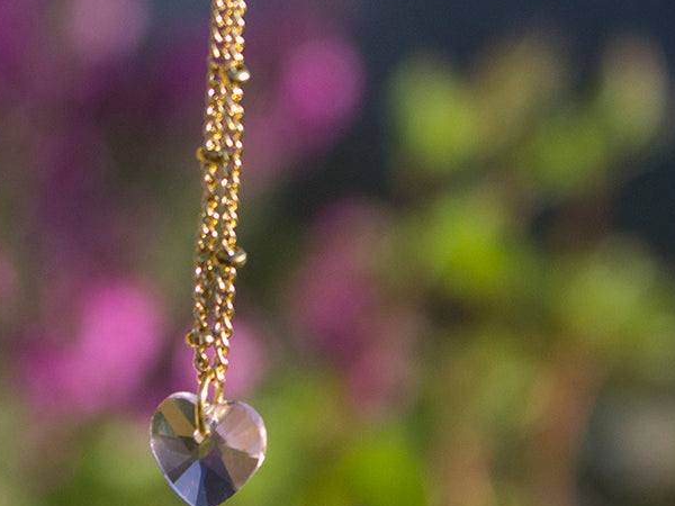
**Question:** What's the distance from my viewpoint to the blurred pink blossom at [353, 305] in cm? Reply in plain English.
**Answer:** In this image, the depth of the blurred pink blossom at [353, 305] is roughly 36.0 cm.

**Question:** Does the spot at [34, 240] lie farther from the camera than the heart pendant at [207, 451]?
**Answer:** Yep

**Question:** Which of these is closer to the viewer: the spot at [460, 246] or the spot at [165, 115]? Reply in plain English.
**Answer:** Looking at the spot at [460, 246] and the spot at [165, 115], the camera sits closer to the spot at [460, 246].

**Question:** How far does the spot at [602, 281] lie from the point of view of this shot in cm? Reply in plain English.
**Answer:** The spot at [602, 281] sits 32.1 cm from the camera.

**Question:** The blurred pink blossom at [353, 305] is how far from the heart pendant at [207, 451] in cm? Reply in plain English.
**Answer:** Measured point to point, the heart pendant at [207, 451] and the blurred pink blossom at [353, 305] are 17.0 cm apart.

